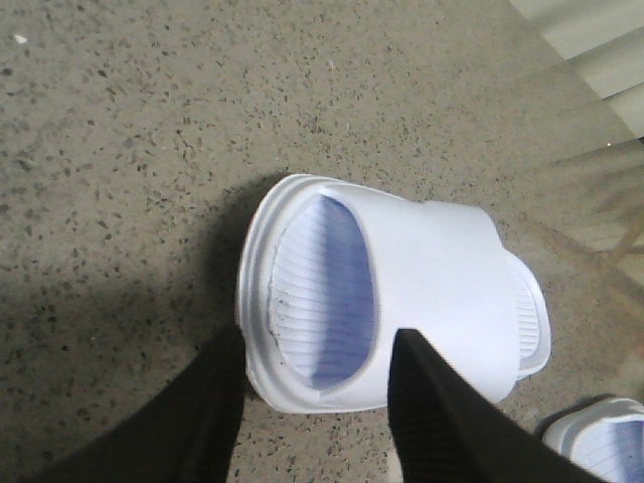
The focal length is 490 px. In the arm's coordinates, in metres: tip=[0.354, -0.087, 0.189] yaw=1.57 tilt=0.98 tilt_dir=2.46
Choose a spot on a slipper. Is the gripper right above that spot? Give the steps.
Slipper: pixel (347, 264)
Where the gripper would land: (165, 370)
Gap right in the image ≈ 0.060 m
Gap up in the image ≈ 0.044 m
Image right, in the arm's axes = (cos(yaw), sin(yaw)) = (cos(1.57), sin(1.57)) = (0.001, 1.000)
Image up, in the arm's axes = (-sin(yaw), cos(yaw)) = (-1.000, 0.001)
Move = gap right × image right + gap up × image up = 0.060 × (0.001, 1.000) + 0.044 × (-1.000, 0.001) = (-0.044, 0.060) m
New position = tip + move = (0.354, -0.087) + (-0.044, 0.060) = (0.310, -0.027) m
Distance to move = √((-0.044)² + 0.060²) = 0.074 m
Lined up (within 0.02 m)? 0.074 ≥ 0.02, so no
